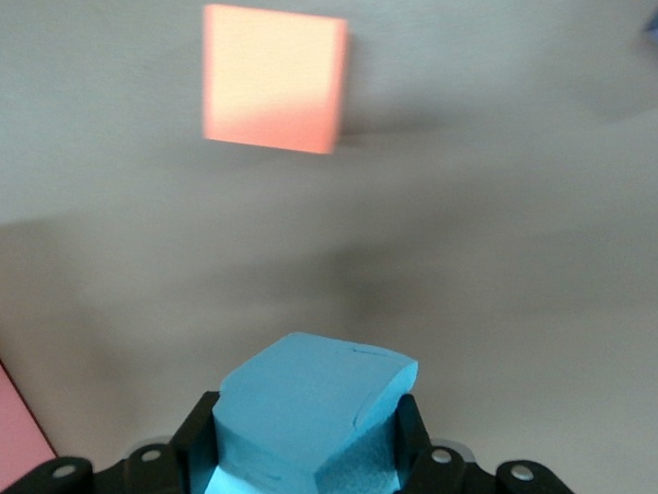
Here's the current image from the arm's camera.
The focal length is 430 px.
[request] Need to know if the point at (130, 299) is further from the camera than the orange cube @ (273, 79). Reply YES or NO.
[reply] YES.
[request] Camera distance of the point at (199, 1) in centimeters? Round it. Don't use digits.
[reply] Twenty-five centimetres.
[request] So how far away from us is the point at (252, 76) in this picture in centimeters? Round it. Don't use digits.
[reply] Twenty centimetres.
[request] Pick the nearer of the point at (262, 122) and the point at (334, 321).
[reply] The point at (262, 122).
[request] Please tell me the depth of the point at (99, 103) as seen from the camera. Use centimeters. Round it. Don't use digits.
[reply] Twenty-seven centimetres.
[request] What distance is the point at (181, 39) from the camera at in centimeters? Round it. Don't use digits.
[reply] Twenty-five centimetres.
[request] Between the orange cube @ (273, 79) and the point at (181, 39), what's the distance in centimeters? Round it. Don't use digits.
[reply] Nine centimetres.
